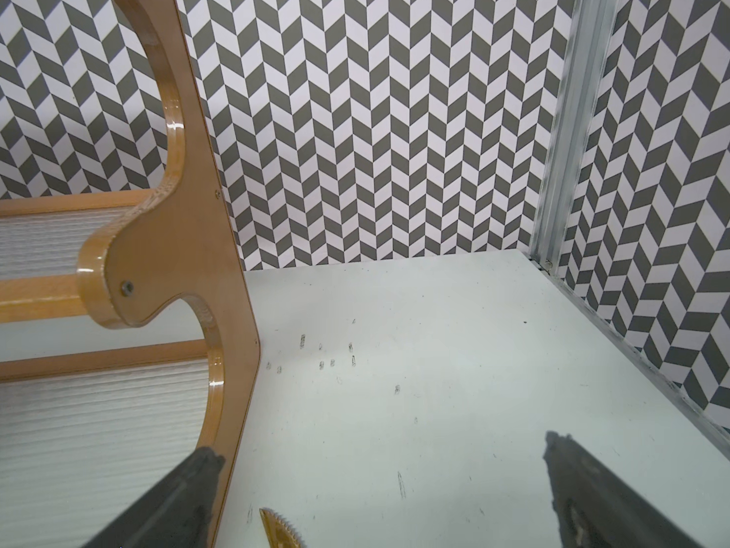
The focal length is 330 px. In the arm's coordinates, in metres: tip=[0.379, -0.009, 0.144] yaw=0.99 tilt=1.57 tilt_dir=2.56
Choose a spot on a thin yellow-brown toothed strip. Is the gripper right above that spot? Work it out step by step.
Thin yellow-brown toothed strip: pixel (279, 526)
Spot straight below the gripper: below the picture
Error right in the picture ~ -0.061 m
Error up in the picture ~ 0.052 m
Picture right, in the arm's axes = (cos(yaw), sin(yaw)) = (cos(0.99), sin(0.99)) = (0.549, 0.836)
Picture up, in the arm's axes = (-sin(yaw), cos(yaw)) = (-0.836, 0.549)
Move = error right * picture right + error up * picture up = -0.061 * (0.549, 0.836) + 0.052 * (-0.836, 0.549) = (-0.077, -0.022) m
Goal = tip + move = (0.379, -0.009) + (-0.077, -0.022) = (0.302, -0.031) m
Length of the move = sqrt((-0.077)**2 + (-0.022)**2) = 0.080 m
Lined up (within 0.02 m)? 0.080 >= 0.02, so no
